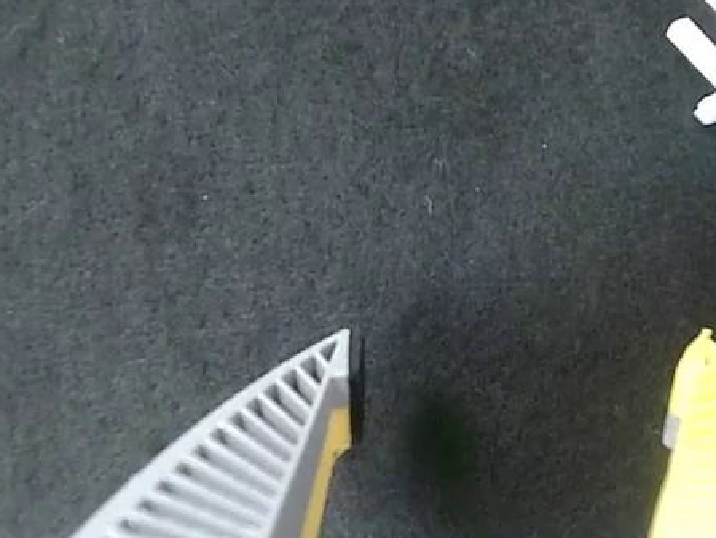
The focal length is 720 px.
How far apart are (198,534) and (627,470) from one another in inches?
3.25

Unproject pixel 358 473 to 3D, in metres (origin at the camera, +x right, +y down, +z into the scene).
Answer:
(0.000, 0.038, 0.139)

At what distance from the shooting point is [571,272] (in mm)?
137

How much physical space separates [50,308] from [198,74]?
57mm

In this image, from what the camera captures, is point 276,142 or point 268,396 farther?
point 276,142

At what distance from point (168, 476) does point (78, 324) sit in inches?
2.75

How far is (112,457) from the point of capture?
0.147 meters

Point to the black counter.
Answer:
(220, 101)

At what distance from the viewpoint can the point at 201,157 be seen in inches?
5.95

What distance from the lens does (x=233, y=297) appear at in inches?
5.77

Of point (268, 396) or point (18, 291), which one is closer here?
point (268, 396)

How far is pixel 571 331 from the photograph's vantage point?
0.445ft

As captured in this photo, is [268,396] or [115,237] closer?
[268,396]

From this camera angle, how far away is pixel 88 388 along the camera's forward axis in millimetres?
149

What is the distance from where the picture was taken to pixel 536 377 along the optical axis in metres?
0.136

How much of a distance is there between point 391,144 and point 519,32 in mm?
34

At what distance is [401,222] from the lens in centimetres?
14.3

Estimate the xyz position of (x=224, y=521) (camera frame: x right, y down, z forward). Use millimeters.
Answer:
(-15, 29, 86)
